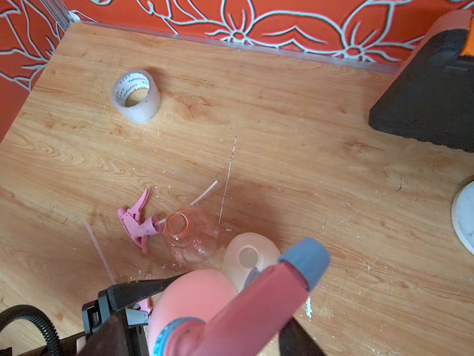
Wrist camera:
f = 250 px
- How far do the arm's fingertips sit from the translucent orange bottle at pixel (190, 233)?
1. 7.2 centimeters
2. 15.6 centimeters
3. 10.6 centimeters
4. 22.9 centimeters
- 4. 22.9 centimeters
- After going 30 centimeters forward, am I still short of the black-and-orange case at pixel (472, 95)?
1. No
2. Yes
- 1. No
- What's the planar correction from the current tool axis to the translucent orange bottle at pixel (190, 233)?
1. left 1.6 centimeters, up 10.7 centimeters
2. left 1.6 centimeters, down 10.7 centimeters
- 2. left 1.6 centimeters, down 10.7 centimeters
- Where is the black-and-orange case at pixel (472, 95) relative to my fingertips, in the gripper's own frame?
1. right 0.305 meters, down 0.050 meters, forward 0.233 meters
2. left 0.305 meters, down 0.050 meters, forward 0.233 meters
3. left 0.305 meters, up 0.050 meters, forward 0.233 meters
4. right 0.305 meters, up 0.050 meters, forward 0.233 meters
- 4. right 0.305 meters, up 0.050 meters, forward 0.233 meters
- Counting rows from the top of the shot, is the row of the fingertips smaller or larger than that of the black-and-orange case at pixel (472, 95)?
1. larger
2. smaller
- 1. larger
